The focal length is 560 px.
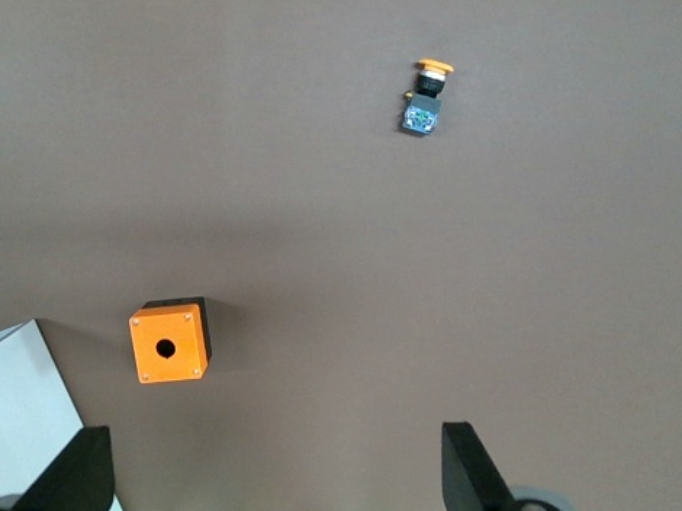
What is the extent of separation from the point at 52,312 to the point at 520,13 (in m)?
0.64

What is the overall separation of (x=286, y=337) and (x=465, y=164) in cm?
29.2

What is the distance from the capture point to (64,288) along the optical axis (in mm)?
660

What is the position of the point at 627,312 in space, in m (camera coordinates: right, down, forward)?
(0.341, 0.068, 0.687)

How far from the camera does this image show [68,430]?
0.66 metres

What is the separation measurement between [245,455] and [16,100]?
50.5cm

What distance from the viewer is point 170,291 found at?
665 millimetres

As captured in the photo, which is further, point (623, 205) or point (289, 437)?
point (289, 437)

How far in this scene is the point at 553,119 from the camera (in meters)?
0.64

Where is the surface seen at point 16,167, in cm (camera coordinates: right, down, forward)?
(-37.7, -10.2, 62.8)

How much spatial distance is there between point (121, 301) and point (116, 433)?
17.4 centimetres

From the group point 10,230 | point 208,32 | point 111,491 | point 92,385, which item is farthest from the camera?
point 92,385

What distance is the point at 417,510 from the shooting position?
73.7 cm

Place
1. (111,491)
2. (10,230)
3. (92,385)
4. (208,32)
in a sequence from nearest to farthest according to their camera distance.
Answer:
(111,491) < (208,32) < (10,230) < (92,385)

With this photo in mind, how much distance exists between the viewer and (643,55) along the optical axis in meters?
0.62

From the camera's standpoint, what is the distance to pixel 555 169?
64.7cm

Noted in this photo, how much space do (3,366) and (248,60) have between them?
42.1cm

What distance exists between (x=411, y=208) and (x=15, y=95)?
47.1 centimetres

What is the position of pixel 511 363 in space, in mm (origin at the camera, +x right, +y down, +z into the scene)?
(206, 131, 697)

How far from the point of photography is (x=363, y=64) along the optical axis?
61.5 centimetres

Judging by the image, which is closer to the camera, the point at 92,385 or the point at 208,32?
the point at 208,32

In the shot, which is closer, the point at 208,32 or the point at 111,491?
the point at 111,491

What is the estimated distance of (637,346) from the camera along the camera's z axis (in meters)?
0.70
